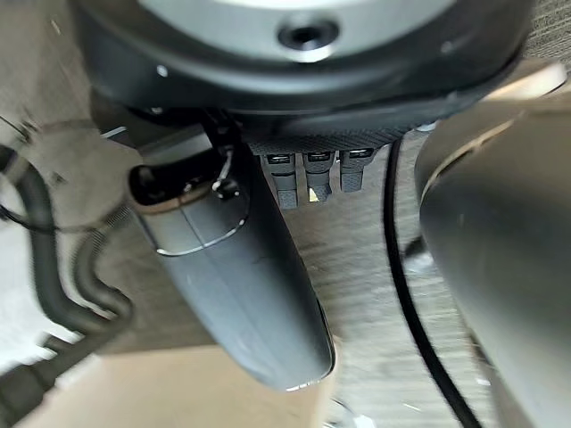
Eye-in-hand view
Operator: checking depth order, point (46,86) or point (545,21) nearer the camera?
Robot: point (545,21)
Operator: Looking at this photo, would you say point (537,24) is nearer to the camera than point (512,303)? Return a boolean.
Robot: False
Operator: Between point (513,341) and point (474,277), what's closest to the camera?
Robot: point (513,341)
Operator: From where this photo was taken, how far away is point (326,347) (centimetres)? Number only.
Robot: 10.7
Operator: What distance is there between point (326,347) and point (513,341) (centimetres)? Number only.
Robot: 7.1
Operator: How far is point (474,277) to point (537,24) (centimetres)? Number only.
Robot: 68.7
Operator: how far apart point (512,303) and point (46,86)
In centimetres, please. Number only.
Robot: 135.0
